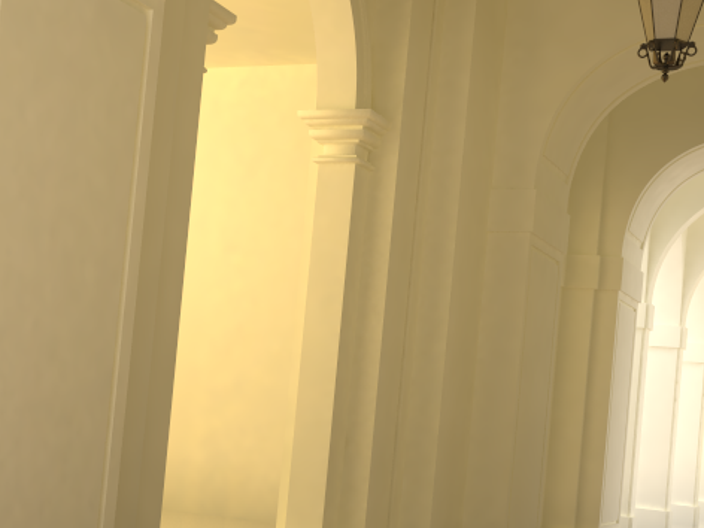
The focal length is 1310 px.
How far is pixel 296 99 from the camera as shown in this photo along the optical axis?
63.4 feet

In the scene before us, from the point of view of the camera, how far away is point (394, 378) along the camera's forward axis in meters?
11.9

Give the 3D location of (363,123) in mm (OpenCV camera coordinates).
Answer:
(88, -1204, 11420)

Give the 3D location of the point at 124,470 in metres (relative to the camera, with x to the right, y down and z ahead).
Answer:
(-1.27, 1.16, 7.19)

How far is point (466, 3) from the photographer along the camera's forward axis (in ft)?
41.2

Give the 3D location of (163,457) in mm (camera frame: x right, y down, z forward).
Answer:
(-1188, 1217, 8113)

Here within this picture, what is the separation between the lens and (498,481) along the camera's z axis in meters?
12.8

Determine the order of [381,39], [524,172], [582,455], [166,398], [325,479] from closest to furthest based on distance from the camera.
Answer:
[166,398]
[325,479]
[381,39]
[524,172]
[582,455]

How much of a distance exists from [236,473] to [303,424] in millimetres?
7768

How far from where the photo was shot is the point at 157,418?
8.03 meters

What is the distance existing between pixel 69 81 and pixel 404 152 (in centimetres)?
635

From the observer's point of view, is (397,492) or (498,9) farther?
(498,9)

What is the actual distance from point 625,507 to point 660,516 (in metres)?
3.81

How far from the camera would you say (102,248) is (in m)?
6.06

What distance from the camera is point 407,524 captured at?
39.4ft

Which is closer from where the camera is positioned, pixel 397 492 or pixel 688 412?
pixel 397 492

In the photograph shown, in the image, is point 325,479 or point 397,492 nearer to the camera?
point 325,479

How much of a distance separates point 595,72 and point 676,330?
1340 cm

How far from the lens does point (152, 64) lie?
6440 mm

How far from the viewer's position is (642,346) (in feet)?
72.6

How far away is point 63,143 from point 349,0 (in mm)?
5926

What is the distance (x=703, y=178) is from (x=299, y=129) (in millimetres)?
7198

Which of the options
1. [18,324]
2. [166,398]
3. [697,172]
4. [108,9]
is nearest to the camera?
[18,324]
